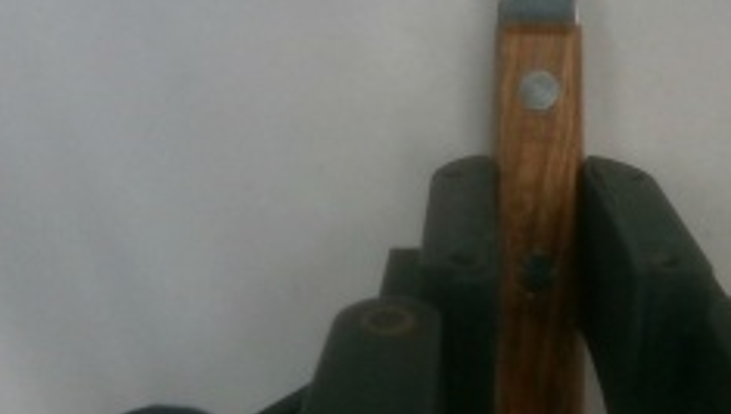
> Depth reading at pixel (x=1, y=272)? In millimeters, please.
133 mm
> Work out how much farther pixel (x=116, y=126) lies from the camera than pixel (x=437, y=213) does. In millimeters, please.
49 mm
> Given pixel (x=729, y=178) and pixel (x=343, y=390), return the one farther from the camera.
pixel (x=729, y=178)
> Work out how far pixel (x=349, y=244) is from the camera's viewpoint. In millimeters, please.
119 mm
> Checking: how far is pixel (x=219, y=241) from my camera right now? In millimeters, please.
124 mm
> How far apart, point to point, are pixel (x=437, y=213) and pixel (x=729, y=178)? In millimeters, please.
58 mm
